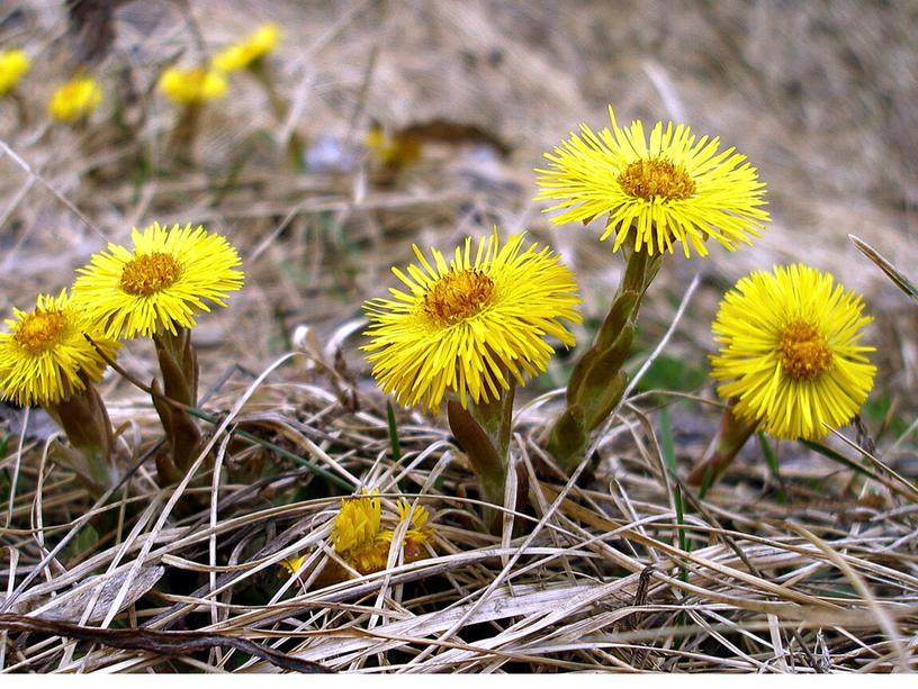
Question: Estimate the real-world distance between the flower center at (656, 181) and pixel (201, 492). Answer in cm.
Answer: 7.9 centimeters.

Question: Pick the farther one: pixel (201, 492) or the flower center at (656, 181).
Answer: Pixel (201, 492).

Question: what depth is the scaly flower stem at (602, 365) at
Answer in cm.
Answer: 15.2 centimeters.

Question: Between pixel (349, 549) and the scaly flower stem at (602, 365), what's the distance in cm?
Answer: 4.2 centimeters.

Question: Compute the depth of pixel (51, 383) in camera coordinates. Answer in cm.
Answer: 14.7 centimeters.

